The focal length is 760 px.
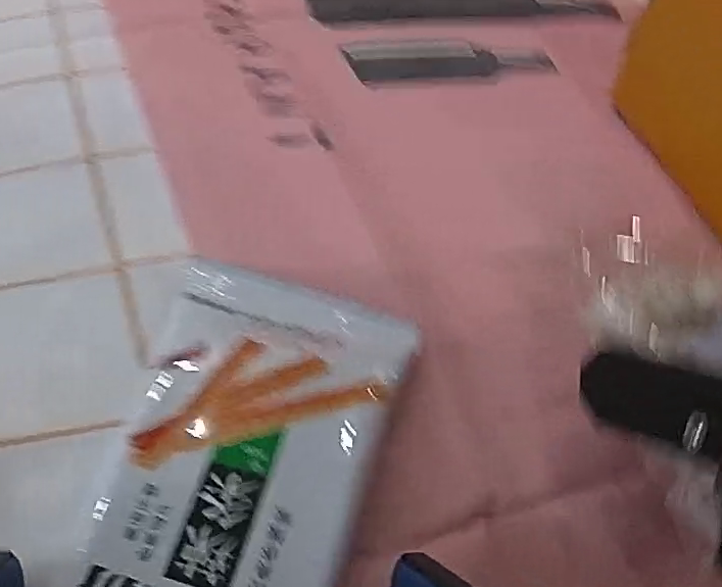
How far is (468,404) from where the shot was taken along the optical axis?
0.204m

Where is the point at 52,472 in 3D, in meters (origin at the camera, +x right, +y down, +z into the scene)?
(-0.072, 0.042, 0.165)

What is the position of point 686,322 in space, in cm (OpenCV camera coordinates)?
(8.8, 0.5, 19.2)

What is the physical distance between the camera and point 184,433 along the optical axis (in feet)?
0.587

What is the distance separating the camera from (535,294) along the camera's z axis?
0.236m

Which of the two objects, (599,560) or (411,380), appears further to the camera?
(411,380)

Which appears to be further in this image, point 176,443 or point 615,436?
point 615,436

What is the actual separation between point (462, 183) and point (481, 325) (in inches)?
2.44

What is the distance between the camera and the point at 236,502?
169 mm

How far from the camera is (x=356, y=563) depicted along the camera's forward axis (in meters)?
0.168

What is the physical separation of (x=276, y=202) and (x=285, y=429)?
0.083 m

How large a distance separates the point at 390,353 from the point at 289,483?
49 millimetres

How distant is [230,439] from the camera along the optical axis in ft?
0.590

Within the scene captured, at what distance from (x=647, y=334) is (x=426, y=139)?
119 millimetres

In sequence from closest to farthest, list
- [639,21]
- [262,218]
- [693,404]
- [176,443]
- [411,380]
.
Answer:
1. [693,404]
2. [176,443]
3. [411,380]
4. [262,218]
5. [639,21]

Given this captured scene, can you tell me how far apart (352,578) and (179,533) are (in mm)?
41

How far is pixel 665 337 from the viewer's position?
0.189 m

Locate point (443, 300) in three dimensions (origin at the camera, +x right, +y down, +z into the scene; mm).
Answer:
(25, 2, 226)

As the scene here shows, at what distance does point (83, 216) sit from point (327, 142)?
0.089 meters

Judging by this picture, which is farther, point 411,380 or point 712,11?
point 712,11

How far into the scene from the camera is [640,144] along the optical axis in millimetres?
305

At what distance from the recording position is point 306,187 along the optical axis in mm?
246

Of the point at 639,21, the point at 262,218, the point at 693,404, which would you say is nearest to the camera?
the point at 693,404
